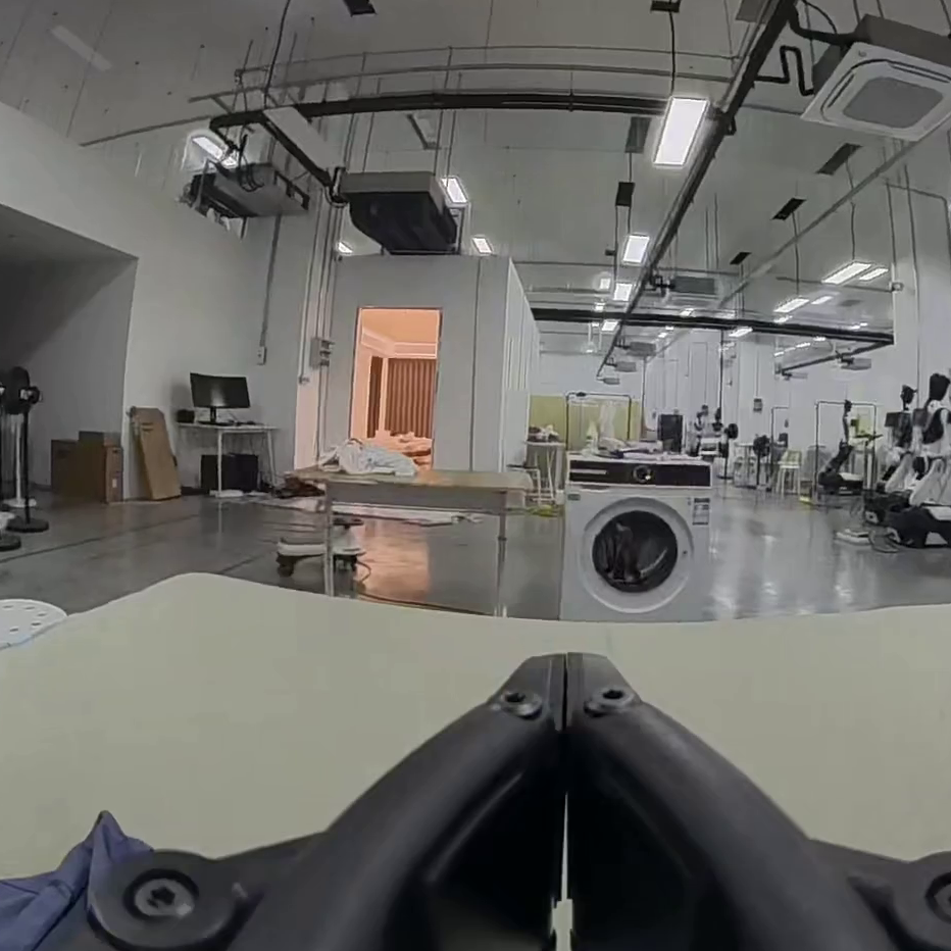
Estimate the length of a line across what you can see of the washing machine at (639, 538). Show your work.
Actual size ≈ 59.4 cm
Opposite edges: (565, 535), (708, 541)
Size in pixels = √((708 − 565)² + (541 − 535)²) = 143 px
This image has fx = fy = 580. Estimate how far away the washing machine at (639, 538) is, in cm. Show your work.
Depth = focal length × actual size ÷ size in pixels = 580 × 59.4 ÷ 143 = 240.9 cm
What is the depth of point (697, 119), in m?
4.207
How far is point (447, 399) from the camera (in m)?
7.303
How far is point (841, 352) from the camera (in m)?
8.782
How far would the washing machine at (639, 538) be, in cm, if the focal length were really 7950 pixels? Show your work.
Depth = focal length × actual size ÷ size in pixels = 7950 × 59.4 ÷ 143 = 3302.3 cm
